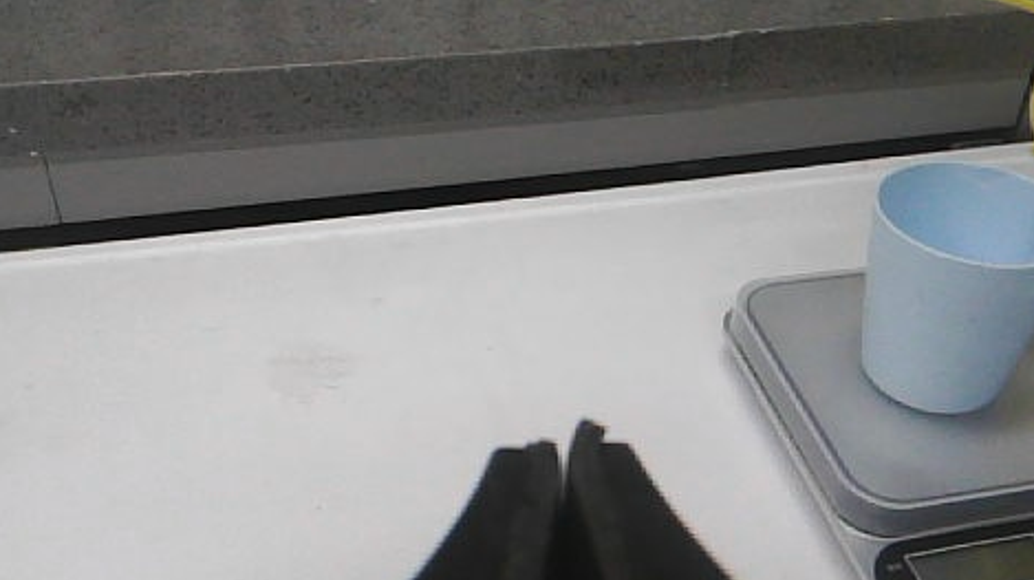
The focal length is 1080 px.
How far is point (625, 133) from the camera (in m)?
0.646
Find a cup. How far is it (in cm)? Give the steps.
Position in the image: (1010, 228)
Edges: (945, 412), (986, 166)
Size in the image = sqrt((986 - 945)**2 + (412 - 166)**2) = 249 px
Physical size ~ 10.1 cm
Depth = focal length * physical size / size in the image = 1080 * 10.1 / 249 = 43.8 cm
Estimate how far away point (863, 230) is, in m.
0.622
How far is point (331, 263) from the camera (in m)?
0.583
